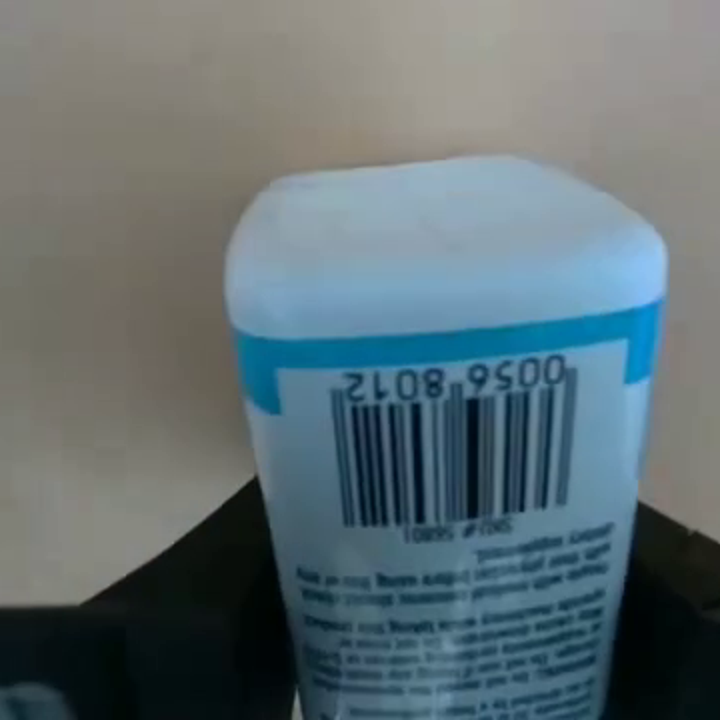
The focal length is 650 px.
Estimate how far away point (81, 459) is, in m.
0.107
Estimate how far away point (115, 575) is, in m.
0.117
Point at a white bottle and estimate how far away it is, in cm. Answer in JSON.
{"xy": [445, 287], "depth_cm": 5.5}
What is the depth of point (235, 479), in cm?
11.2
